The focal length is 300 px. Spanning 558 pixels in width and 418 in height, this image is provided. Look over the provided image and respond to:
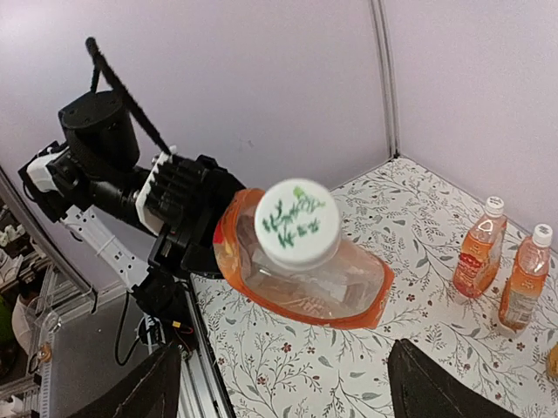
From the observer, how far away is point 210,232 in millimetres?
218

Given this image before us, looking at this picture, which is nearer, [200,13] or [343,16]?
[200,13]

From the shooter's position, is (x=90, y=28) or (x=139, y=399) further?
(x=90, y=28)

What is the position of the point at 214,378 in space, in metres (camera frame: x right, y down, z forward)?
(-0.121, 0.316, 0.479)

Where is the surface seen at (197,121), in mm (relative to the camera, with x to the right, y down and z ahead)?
(-189, -196, 640)

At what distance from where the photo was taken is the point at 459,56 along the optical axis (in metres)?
0.517

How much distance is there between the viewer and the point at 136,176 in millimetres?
235

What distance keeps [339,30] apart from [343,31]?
1.2 centimetres

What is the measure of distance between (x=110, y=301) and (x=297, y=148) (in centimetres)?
66.2

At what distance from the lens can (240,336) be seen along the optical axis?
0.541 m

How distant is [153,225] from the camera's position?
0.193m

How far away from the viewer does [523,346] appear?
1.153 feet

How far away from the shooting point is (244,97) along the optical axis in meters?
0.656

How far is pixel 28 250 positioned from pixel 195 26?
3.817ft

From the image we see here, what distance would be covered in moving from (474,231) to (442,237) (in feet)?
0.650

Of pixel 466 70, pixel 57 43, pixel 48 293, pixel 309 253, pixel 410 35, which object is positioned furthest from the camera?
pixel 48 293

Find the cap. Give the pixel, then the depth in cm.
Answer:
(297,222), 12.7 cm

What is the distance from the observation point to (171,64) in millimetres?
552
